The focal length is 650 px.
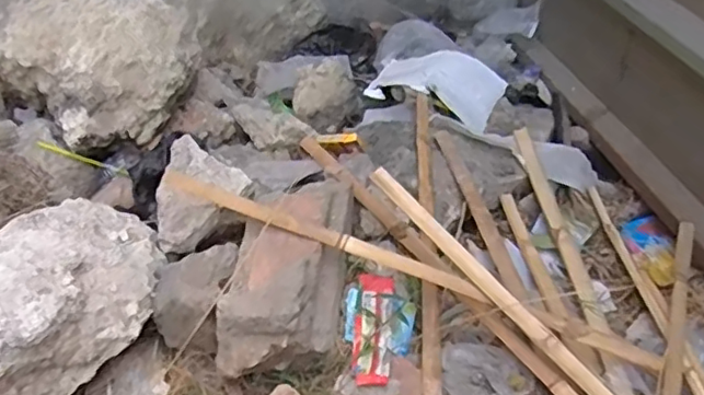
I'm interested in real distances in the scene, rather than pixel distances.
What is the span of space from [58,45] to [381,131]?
2.012 feet

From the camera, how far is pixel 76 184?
3.746 feet

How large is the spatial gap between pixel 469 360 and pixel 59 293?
56.8 centimetres

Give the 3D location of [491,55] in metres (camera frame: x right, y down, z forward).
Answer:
(0.330, -0.338, 1.565)

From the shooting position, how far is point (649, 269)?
42.00 inches

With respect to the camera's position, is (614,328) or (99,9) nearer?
(614,328)

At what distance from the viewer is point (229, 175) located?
1.04 metres

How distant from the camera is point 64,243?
3.027 feet

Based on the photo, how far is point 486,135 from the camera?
1.29 meters

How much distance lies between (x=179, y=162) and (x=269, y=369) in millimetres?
386

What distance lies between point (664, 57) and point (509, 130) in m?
0.30

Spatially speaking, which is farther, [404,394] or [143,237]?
[143,237]

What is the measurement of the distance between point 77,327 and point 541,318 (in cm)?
62.6

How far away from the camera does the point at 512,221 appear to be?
3.796ft

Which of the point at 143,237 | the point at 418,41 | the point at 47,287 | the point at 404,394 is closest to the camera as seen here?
the point at 47,287

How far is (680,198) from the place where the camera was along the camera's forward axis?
1139 millimetres

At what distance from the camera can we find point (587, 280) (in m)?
1.05

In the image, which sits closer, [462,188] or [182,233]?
[182,233]

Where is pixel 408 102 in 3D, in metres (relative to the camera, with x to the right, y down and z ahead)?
(0.114, -0.190, 1.311)

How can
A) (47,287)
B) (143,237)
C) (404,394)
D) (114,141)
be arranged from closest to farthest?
(47,287)
(404,394)
(143,237)
(114,141)

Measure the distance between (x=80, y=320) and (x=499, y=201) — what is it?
0.73 m

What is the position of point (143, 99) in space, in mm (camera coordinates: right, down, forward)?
(-363, -172, 1126)

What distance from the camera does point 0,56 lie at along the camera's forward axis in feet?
3.80
